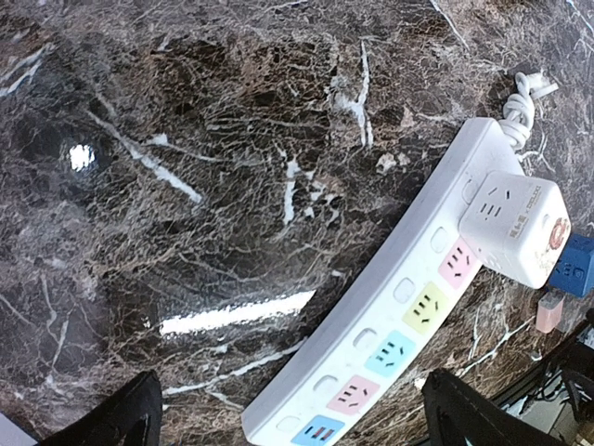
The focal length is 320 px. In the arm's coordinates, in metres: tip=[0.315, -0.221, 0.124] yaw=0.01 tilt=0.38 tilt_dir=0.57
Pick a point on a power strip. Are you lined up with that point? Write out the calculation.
Power strip: pixel (405, 293)
Where the gripper would land: (238, 275)
Error right in the image ≈ 0.103 m
Error up in the image ≈ -0.017 m
Image right, in the arm's axes = (cos(yaw), sin(yaw)) = (cos(0.01), sin(0.01)) = (1.000, 0.010)
Image up, in the arm's axes = (-sin(yaw), cos(yaw)) = (-0.010, 1.000)
Move = error right × image right + error up × image up = 0.103 × (1.000, 0.010) + (-0.017) × (-0.010, 1.000) = (0.103, -0.016) m
Goal = tip + move = (0.315, -0.221) + (0.103, -0.016) = (0.418, -0.237) m
Distance to move = √(0.103² + (-0.016)²) = 0.104 m
Lined up (within 0.02 m)? 0.104 ≥ 0.02, so no
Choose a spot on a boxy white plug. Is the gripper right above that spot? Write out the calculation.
Boxy white plug: pixel (514, 225)
Where the gripper would land: (238, 275)
Error right in the image ≈ 0.148 m
Error up in the image ≈ 0.036 m
Image right, in the arm's axes = (cos(yaw), sin(yaw)) = (cos(0.01), sin(0.01)) = (1.000, 0.010)
Image up, in the arm's axes = (-sin(yaw), cos(yaw)) = (-0.010, 1.000)
Move = error right × image right + error up × image up = 0.148 × (1.000, 0.010) + 0.036 × (-0.010, 1.000) = (0.148, 0.037) m
Goal = tip + move = (0.315, -0.221) + (0.148, 0.037) = (0.463, -0.184) m
Distance to move = √(0.148² + 0.037²) = 0.153 m
Lined up (within 0.02 m)? 0.153 ≥ 0.02, so no
